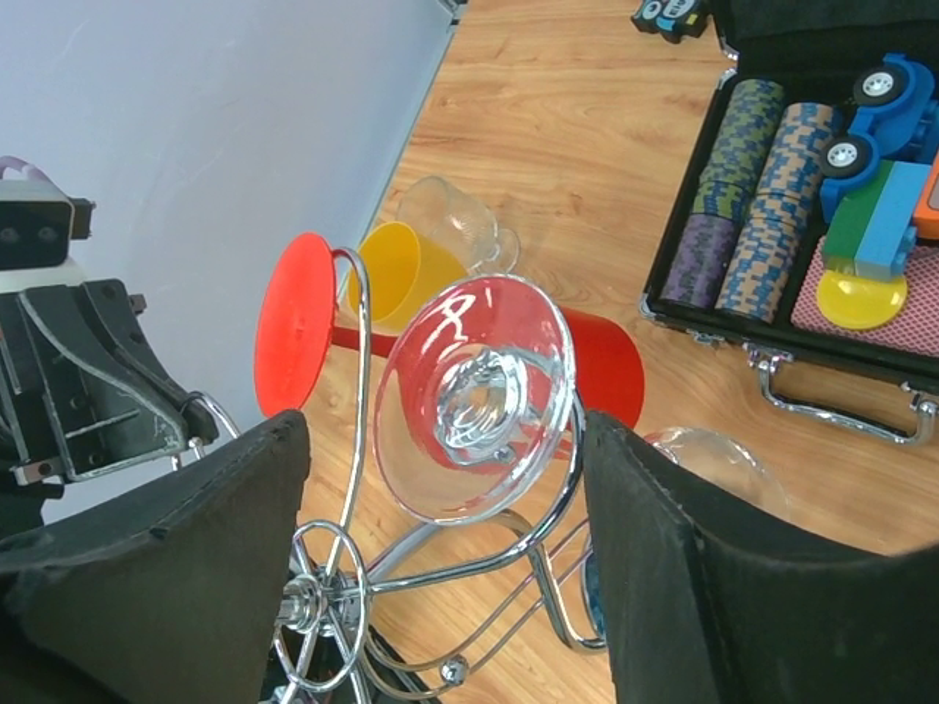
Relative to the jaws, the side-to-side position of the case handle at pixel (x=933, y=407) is 27.3cm right.
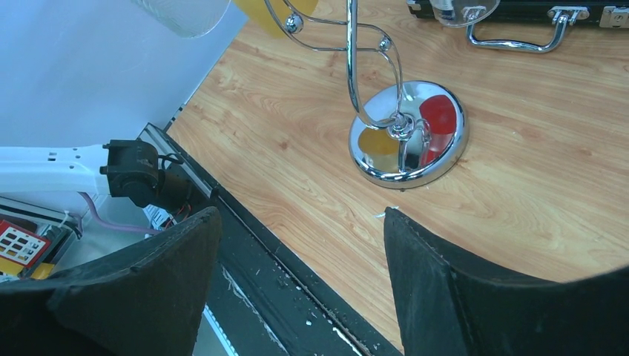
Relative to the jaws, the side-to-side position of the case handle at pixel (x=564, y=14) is 27.0cm right.
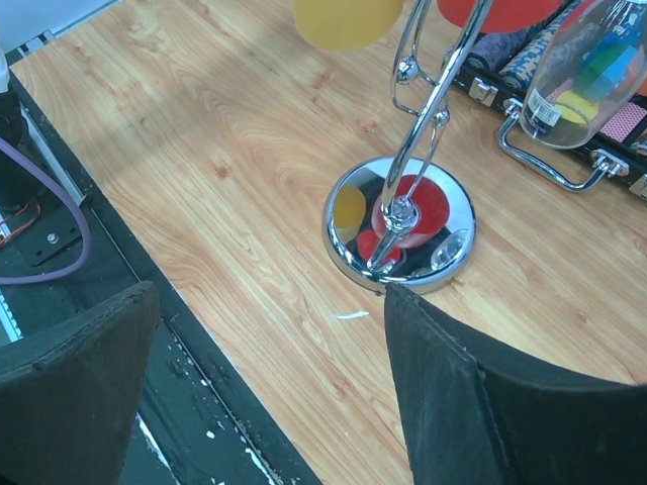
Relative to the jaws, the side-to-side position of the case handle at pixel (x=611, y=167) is 31.1cm right.
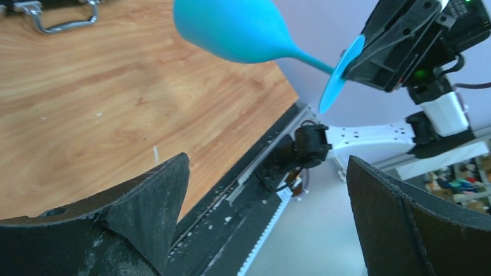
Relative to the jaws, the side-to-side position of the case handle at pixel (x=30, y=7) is 33.1cm left.
